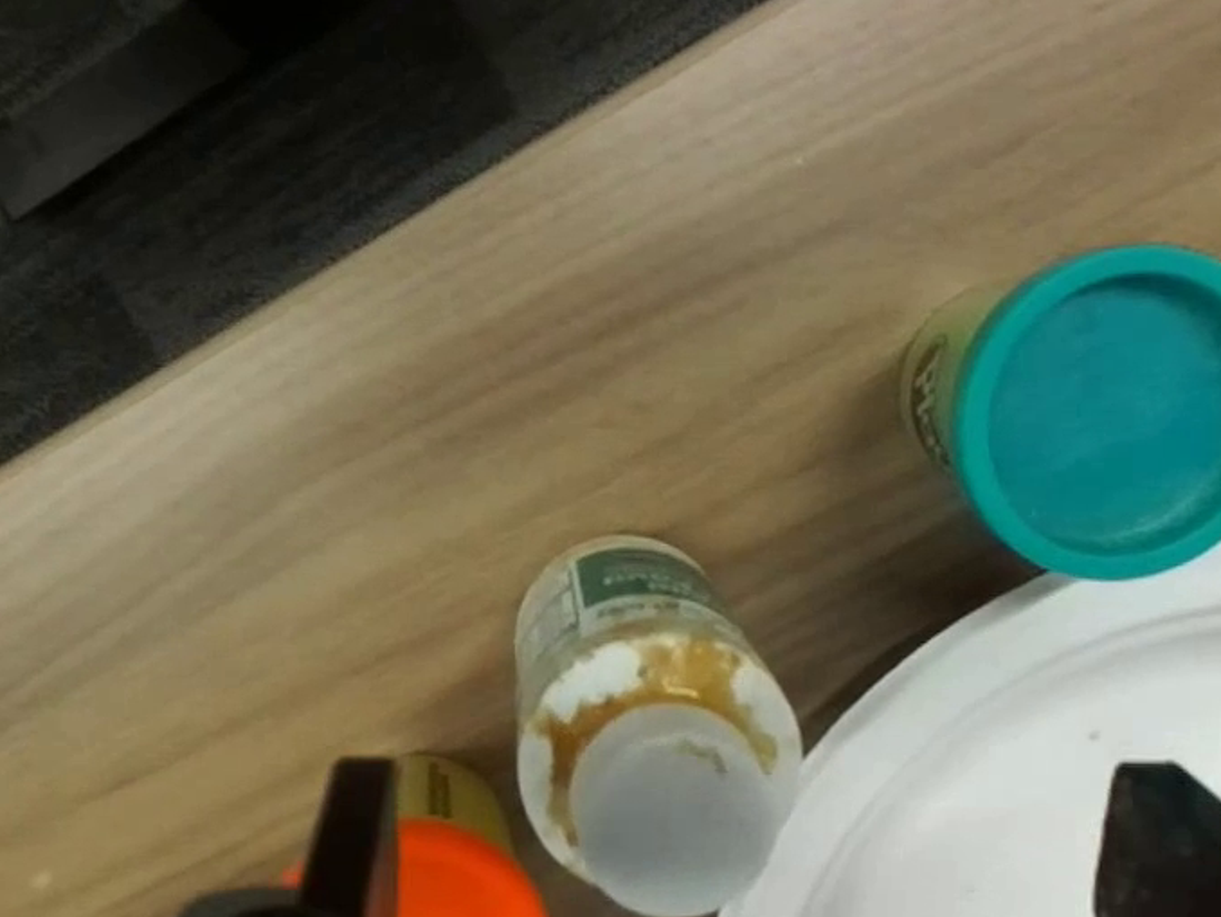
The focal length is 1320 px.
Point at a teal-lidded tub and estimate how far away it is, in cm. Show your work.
Pixel: (1119, 418)
Edges: (1056, 264), (1171, 567)
Apparent size = sqrt((1171 - 1056)^2 + (567 - 264)^2) = 324 px
True size: about 5.1 cm
Distance from the camera = focal length * true size / apparent size = 1320 * 5.1 / 324 = 20.8 cm
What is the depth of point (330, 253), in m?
1.279
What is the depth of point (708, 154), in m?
0.242
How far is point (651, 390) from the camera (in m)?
0.253
